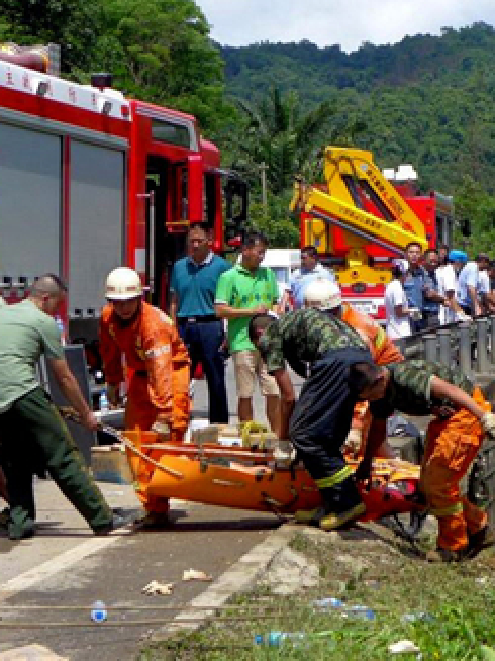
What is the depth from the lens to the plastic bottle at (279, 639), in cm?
620.7
